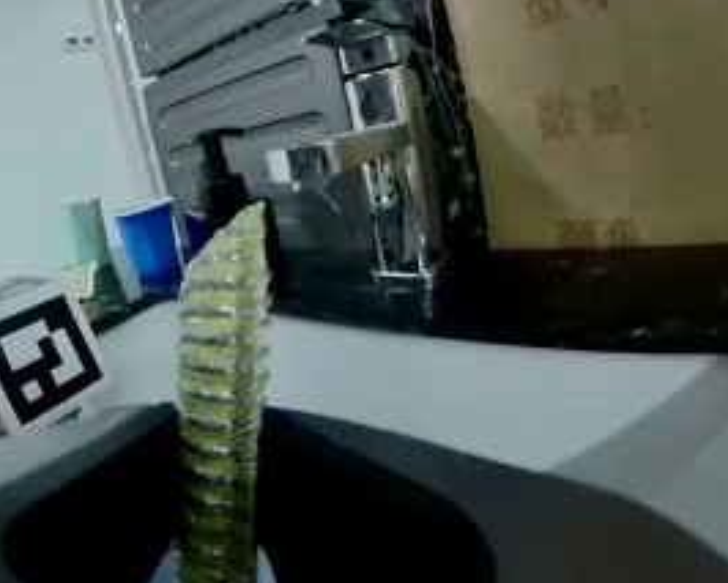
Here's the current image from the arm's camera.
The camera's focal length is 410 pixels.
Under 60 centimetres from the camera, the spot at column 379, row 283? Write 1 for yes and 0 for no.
1
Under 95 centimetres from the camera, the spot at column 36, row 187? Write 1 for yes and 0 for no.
0
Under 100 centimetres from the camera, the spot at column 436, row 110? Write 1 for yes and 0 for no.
1
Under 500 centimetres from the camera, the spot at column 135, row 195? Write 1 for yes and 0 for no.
1
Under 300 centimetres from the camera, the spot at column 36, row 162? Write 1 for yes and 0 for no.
1
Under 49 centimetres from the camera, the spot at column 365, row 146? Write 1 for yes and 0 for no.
1
